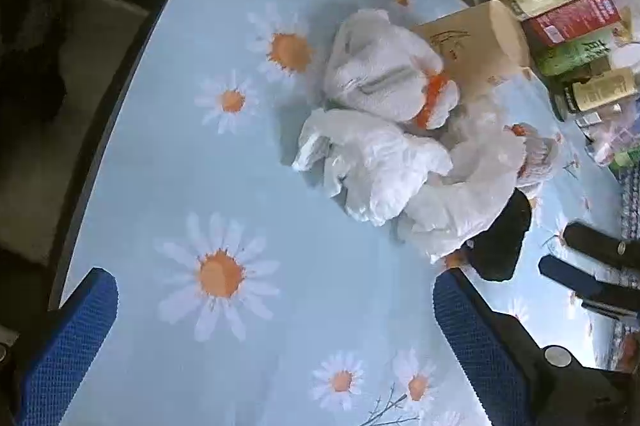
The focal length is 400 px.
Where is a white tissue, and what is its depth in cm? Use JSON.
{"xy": [380, 165], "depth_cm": 19.5}
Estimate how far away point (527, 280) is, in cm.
33.1
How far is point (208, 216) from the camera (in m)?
0.189
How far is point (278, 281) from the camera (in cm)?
20.2
